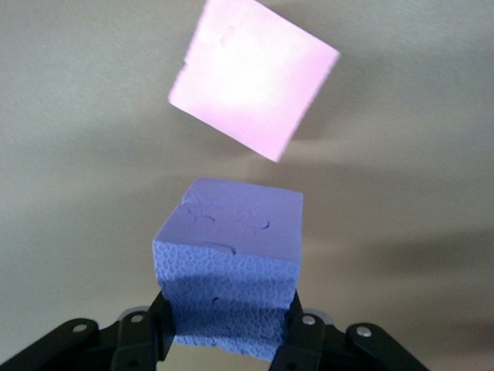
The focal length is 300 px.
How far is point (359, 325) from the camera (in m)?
0.11
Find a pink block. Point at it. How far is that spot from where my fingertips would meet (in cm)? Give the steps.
Where the fingertips would meet: pixel (230, 302), depth ≈ 16.4 cm
Pink block: pixel (255, 71), depth ≈ 13.8 cm
Ahead = object depth - fingertip depth = 13.8 - 16.4 = -2.6 cm
Right of the fingertips ≈ 1.3 cm
Down from the fingertips ≈ -11.6 cm
Straight-line distance = sqrt(ahead^2 + right^2 + down^2) = sqrt((-2.6)^2 + 1.3^2 + (-11.6)^2) = 12.0 cm
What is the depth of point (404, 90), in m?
0.19
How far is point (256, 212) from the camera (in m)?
0.14
